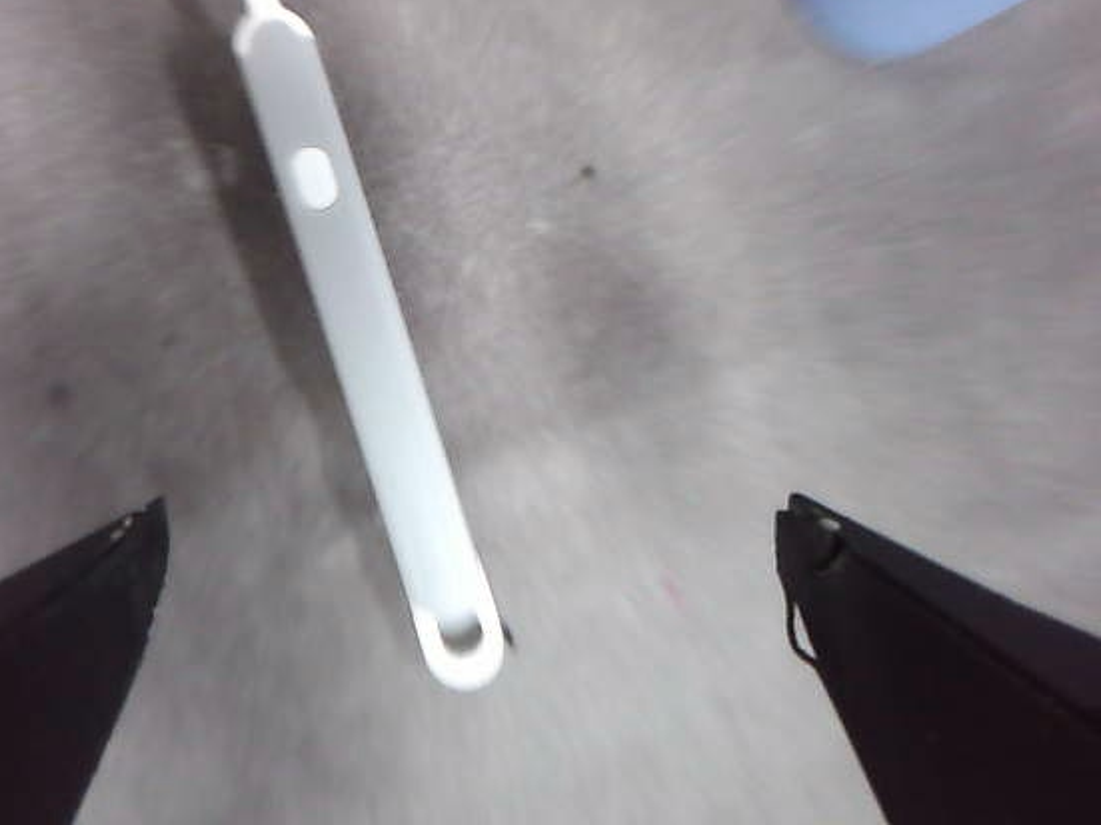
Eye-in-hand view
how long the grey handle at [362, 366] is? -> 0.171 meters.
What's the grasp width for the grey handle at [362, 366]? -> 0.019 meters.
